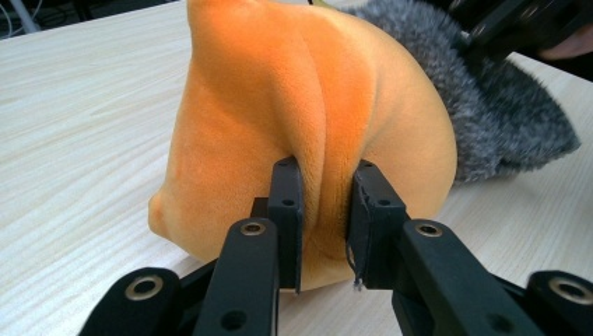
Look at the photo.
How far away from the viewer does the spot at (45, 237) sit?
Estimated at 16.7 centimeters.
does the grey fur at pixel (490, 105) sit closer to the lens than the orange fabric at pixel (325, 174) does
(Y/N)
N
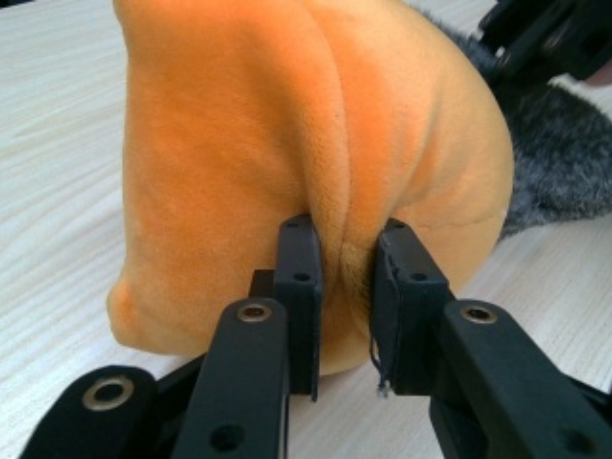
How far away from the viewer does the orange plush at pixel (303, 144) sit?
Estimated at 9.2 centimeters.
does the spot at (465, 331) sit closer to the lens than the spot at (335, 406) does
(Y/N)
Y
